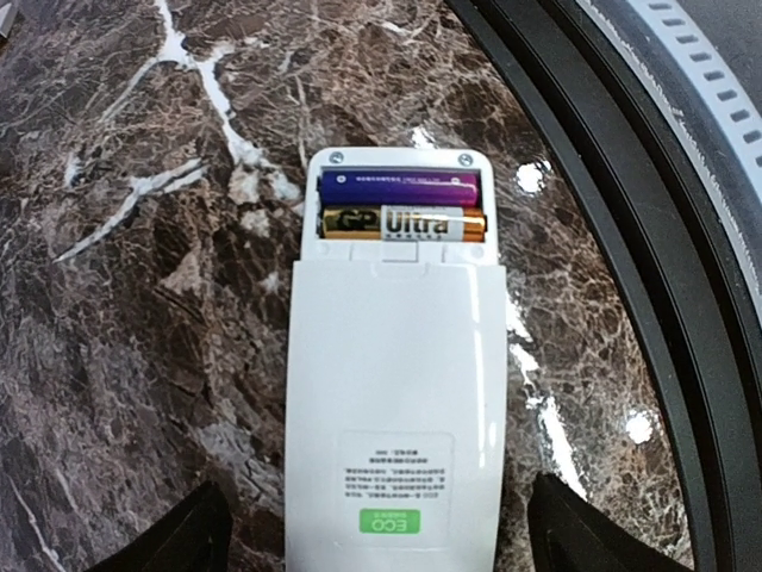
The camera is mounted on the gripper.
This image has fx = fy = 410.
- the green label seen at [376, 521] separation from fingertips: 0.2 inches
